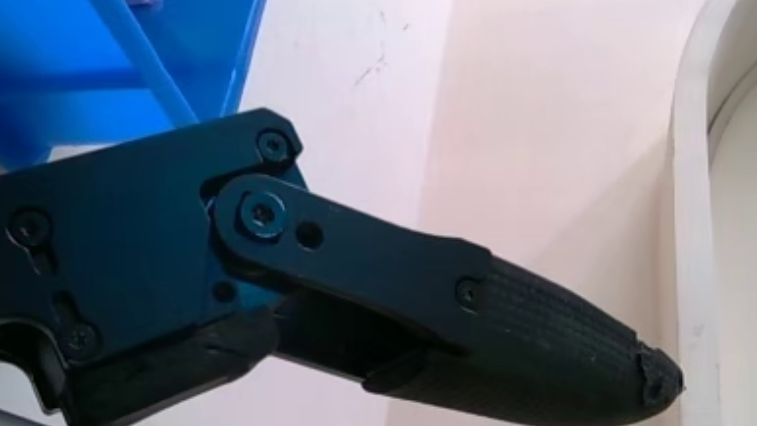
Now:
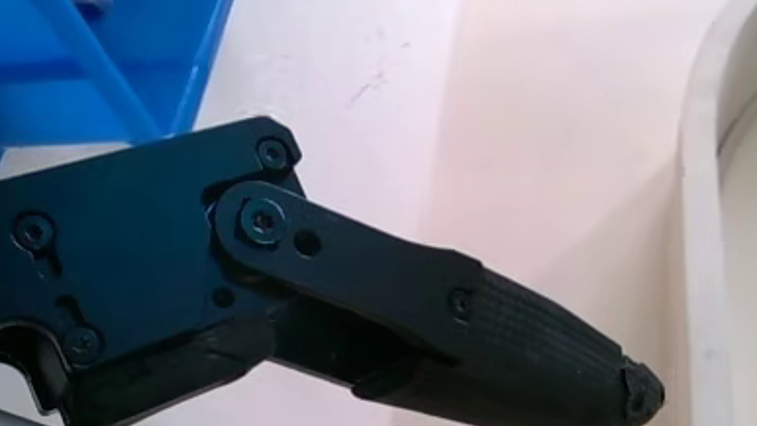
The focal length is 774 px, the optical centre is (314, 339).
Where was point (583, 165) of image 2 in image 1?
[577, 146]
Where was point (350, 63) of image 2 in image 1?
[353, 48]
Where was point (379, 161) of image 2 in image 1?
[380, 144]
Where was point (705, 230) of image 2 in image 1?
[696, 211]
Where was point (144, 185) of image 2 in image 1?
on the gripper
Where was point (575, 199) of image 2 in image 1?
[569, 179]
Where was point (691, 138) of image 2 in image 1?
[683, 120]
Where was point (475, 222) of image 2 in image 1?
[472, 202]
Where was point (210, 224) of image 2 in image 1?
moved
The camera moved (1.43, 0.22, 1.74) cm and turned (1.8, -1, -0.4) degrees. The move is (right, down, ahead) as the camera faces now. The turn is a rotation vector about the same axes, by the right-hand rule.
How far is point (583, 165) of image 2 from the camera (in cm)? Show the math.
In image 1: (577, 146)
Lens distortion: small
With the camera's turn undone = (577, 146) rotated by (-1.8, 1, 0.4) degrees = (591, 172)
Disparity in x = 591 − 583 = 8 px, too small to triangulate
Estimated depth ≈ 73.7 cm
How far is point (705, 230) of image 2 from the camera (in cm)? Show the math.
In image 1: (696, 211)
Lens distortion: small
With the camera's turn undone = (696, 211) rotated by (-1.8, 1, 0.4) degrees = (712, 238)
Disparity in y = 238 − 230 = 8 px, too small to triangulate
Estimated depth ≈ 52.3 cm
